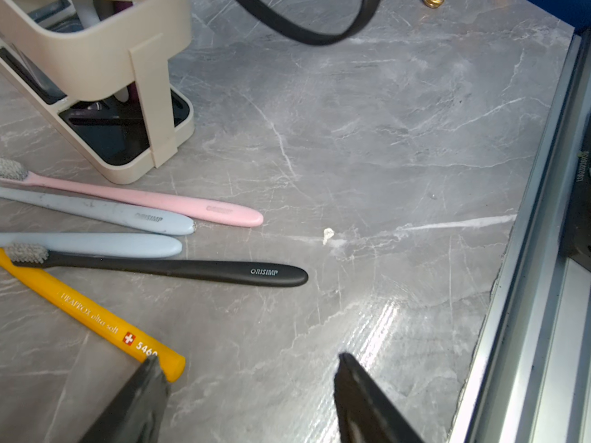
Between the spot at column 227, row 173 and the spot at column 252, row 341, which is further from where the shot was taken?
Answer:
The spot at column 227, row 173.
Need the camera-distance difference: the spot at column 409, row 278 minus the spot at column 3, row 245.
Answer:
3.3 inches.
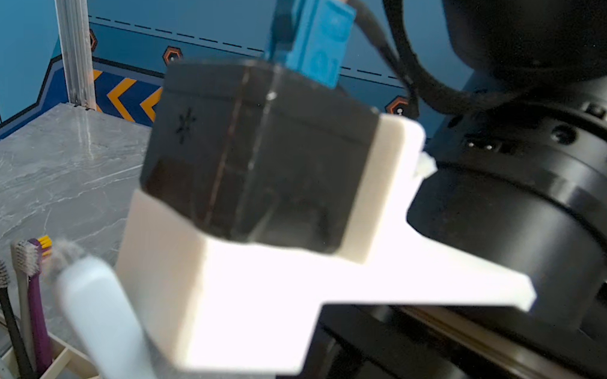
Between the spot at column 545, row 353 and the spot at column 229, row 223, which is further from where the shot was taken?
Answer:
The spot at column 545, row 353.
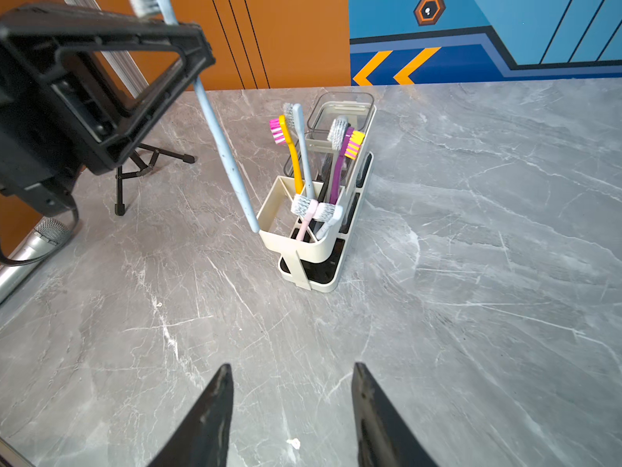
Between the spot at column 601, row 381 and the spot at column 122, row 96, which is further from where the shot was taken?
Answer:
The spot at column 601, row 381.
